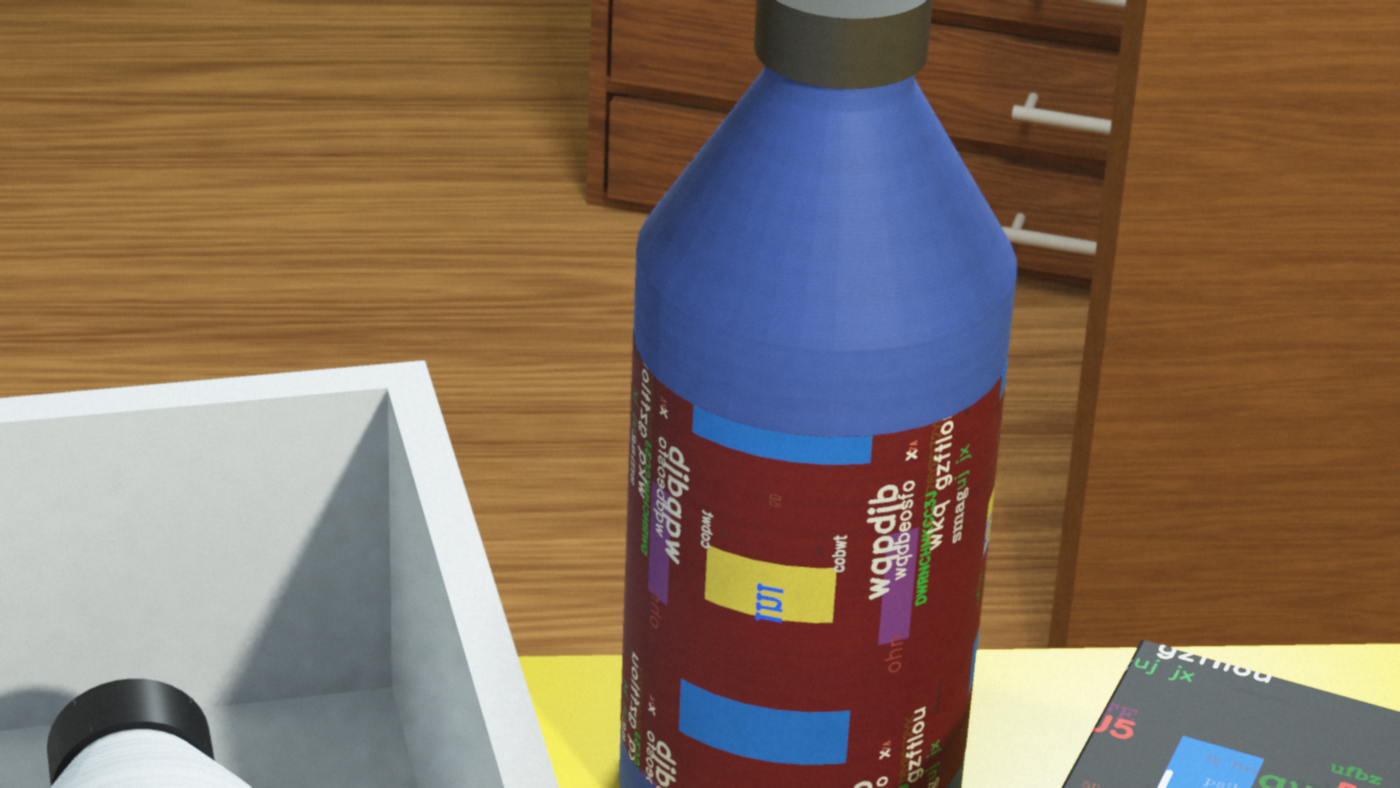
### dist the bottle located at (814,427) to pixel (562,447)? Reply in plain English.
Taking depth into account, the bottle located at (814,427) and pixel (562,447) are 1.76 meters apart.

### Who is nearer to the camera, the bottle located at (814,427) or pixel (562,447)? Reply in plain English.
Weighing the bottle located at (814,427) against pixel (562,447) for camera distance, the nearer is the bottle located at (814,427).

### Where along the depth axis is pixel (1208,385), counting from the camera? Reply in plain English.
Pixel (1208,385) lies at roughly 1.87 meters from the camera.

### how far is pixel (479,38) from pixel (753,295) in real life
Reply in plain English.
As the crow flies, pixel (753,295) to pixel (479,38) is 2.37 meters.

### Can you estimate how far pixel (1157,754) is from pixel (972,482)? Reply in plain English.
Taking depth into account, pixel (972,482) and pixel (1157,754) are 0.06 meters apart.

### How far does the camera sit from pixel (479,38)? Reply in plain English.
In this image, the depth of pixel (479,38) is roughly 2.88 meters.

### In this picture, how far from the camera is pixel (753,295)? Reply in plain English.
The estimated depth of pixel (753,295) from the camera is 0.54 meters.

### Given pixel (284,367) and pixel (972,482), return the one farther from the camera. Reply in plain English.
Of pixel (284,367) and pixel (972,482), the more distant from the viewpoint is pixel (284,367).

